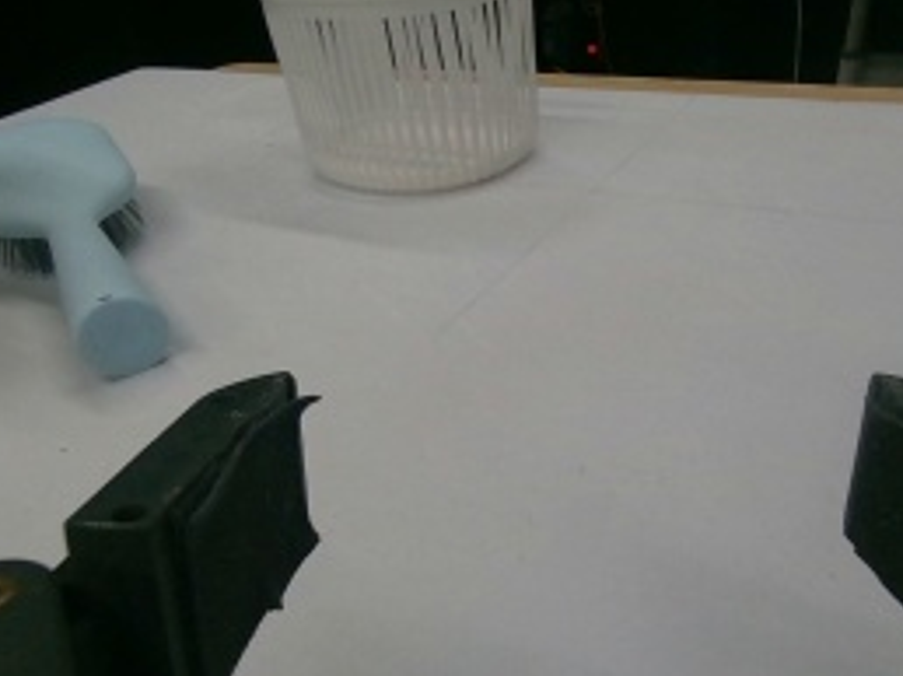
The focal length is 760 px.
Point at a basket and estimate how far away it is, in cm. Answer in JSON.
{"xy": [400, 50], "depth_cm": 32.6}
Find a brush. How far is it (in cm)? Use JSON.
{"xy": [47, 180], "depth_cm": 33.1}
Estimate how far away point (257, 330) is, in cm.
28.2
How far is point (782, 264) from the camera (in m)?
0.283
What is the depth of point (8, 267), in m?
0.351
